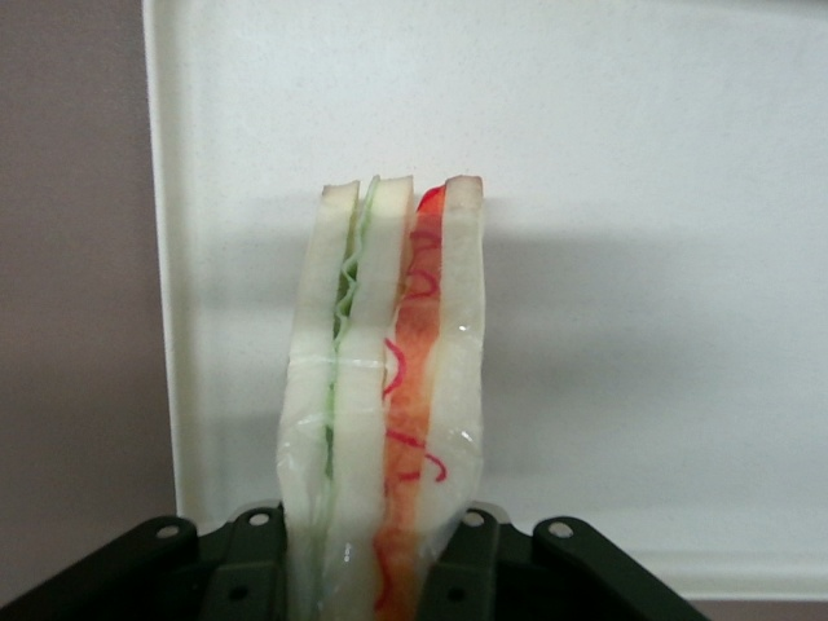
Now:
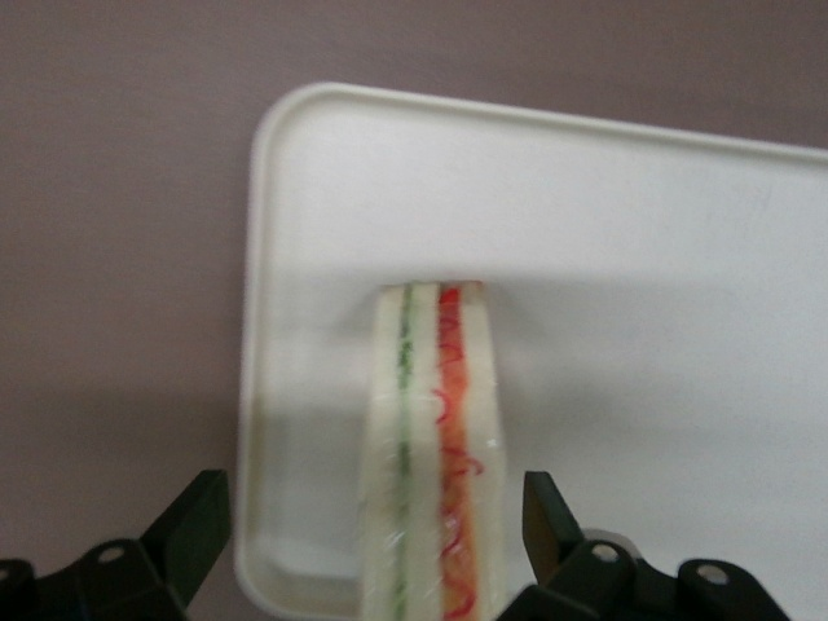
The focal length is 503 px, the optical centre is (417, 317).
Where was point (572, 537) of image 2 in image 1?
on the gripper
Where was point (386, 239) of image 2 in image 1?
[329, 128]
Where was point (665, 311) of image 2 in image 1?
[674, 206]
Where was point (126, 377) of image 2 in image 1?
[17, 322]
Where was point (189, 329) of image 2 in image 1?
[91, 257]
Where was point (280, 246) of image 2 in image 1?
[194, 142]
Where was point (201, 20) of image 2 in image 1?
out of view
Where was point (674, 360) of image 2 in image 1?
[685, 266]
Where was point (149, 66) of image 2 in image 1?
out of view
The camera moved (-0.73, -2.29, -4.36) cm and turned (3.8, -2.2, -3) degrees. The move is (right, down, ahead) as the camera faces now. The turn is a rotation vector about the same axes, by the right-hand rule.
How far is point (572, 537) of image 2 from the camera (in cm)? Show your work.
Same point in image 1: it moves with the camera, so can't triangulate
Depth ≈ 11.4 cm
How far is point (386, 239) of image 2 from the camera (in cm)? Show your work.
Same point in image 1: (329, 128)
Lens distortion: small
With the camera's turn undone = (329, 128) rotated by (-3.8, 2.2, 3) degrees = (359, 162)
Disparity in y = 162 − 239 = -77 px
Pixels from centre = 162 − 317 = -155 px
Depth = (focal length × move down − pixels from centre × move ahead) / disparity = (503 × (-2.29) − (-155) × (-4.36)) / (-77) = (-1151.87 − 675.8) / (-77) = -1827.67 / (-77) = 23.7 cm
